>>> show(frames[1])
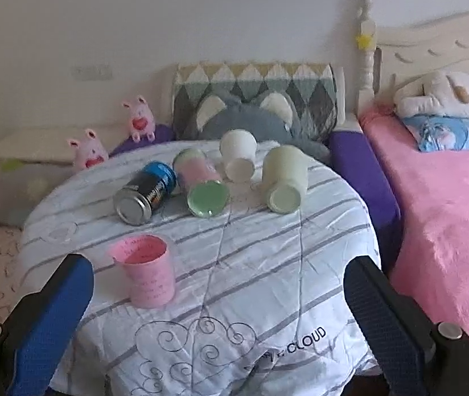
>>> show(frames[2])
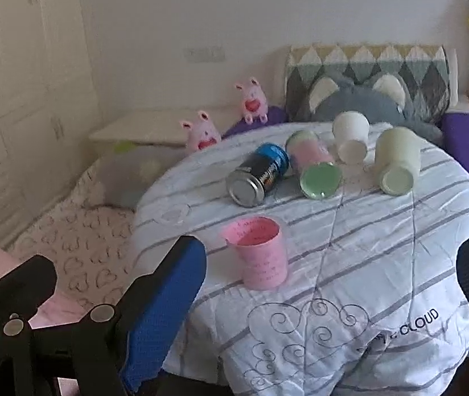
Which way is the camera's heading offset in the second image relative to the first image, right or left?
Left
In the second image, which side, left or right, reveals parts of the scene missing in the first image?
Left
